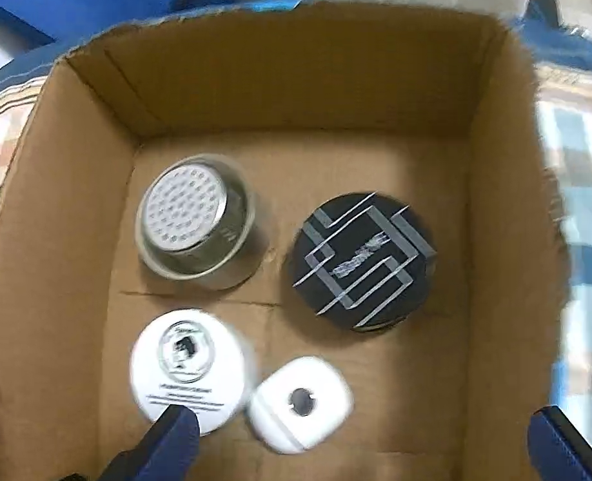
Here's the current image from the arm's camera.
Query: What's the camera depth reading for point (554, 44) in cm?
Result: Approx. 26 cm
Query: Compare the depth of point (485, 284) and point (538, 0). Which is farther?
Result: Point (538, 0)
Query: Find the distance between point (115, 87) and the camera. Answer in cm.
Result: Approx. 24 cm
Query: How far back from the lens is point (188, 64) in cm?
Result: Approx. 22 cm
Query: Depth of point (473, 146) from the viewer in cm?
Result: Approx. 23 cm
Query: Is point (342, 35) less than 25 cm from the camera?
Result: Yep
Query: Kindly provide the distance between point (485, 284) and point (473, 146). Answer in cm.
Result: Approx. 9 cm
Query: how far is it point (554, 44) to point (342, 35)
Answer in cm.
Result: Approx. 22 cm
